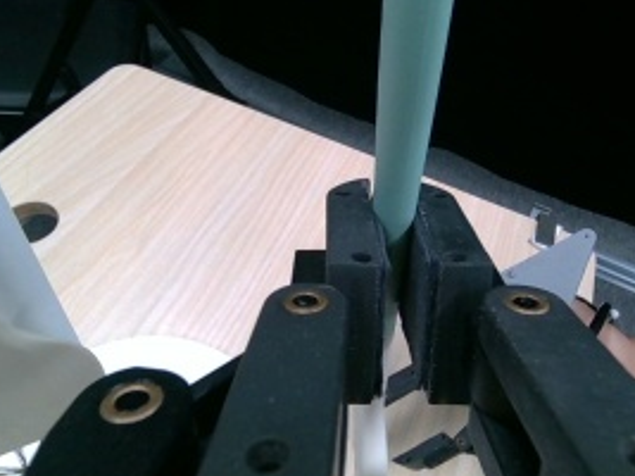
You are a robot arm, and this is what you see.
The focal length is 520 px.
The offset in depth of pixel column 260, row 98 relative to pixel column 205, row 155 is 97 centimeters.
The distance between the lens and pixel column 533, row 410 is 6 centimeters.
The image puts pixel column 5, row 22 at a depth of 99 centimeters.
distance from pixel column 531, row 310 to pixel column 5, row 22 is roughly 117 centimeters
The vector from pixel column 136, row 298 to pixel column 260, row 98 has a length of 118 centimeters.
The distance between the lens and pixel column 531, row 310 is 7 centimeters.
Along the camera's viewing axis, pixel column 41, row 96 is 85 centimeters out.
Pixel column 136, row 298 appears at a camera distance of 45 centimeters.
